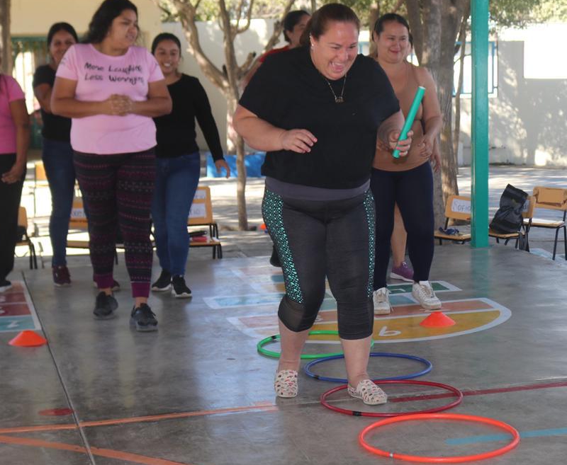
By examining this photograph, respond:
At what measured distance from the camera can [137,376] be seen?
5.60 metres

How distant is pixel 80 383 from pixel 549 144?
78.3 ft

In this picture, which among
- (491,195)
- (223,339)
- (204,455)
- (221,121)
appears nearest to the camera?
(204,455)

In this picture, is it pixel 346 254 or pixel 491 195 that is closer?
pixel 346 254

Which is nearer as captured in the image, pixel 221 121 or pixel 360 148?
pixel 360 148

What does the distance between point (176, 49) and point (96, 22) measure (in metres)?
1.24

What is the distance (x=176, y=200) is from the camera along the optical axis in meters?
7.65

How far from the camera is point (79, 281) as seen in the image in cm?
839

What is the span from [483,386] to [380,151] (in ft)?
6.56

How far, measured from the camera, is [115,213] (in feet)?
22.4

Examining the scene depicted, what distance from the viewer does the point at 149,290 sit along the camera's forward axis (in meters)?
6.69

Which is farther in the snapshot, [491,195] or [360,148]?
[491,195]

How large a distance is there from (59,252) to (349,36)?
13.9 ft

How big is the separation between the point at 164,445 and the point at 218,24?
86.6 feet

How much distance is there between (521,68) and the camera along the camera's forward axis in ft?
93.0

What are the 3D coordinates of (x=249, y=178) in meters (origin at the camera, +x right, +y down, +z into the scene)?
(-0.82, -1.29, 24.79)

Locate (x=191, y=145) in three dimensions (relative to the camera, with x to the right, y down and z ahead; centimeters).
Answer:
(-68, -64, 763)

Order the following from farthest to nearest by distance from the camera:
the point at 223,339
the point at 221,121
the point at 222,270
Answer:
the point at 221,121 > the point at 222,270 > the point at 223,339

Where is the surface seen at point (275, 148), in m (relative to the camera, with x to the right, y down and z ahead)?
(-0.04, -0.38, 4.61)

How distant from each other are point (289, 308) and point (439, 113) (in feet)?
7.40

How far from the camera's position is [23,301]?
7749 millimetres

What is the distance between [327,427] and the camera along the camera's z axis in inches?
184

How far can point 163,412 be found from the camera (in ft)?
16.3
